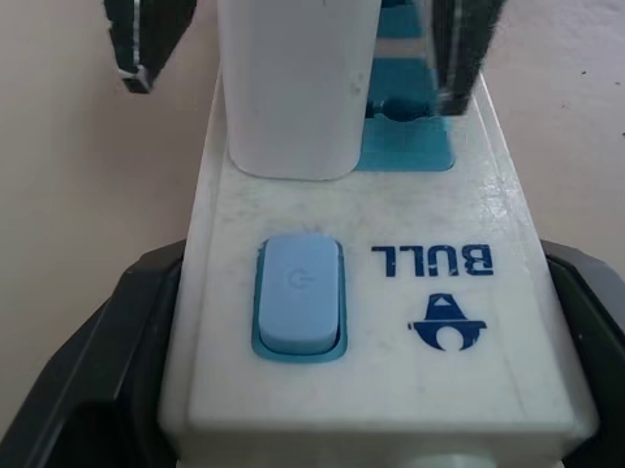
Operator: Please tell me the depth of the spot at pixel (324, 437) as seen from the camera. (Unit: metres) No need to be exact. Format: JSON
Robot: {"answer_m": 0.07}
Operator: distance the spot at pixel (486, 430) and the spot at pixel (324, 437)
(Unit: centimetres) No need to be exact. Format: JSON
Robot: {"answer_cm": 2}
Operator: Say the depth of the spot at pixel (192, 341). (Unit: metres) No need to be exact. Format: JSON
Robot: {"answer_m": 0.07}
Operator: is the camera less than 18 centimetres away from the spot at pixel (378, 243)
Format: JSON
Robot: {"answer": true}
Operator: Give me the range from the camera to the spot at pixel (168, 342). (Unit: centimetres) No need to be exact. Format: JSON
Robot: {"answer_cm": 7}
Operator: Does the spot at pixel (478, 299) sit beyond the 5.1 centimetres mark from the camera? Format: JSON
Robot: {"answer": true}
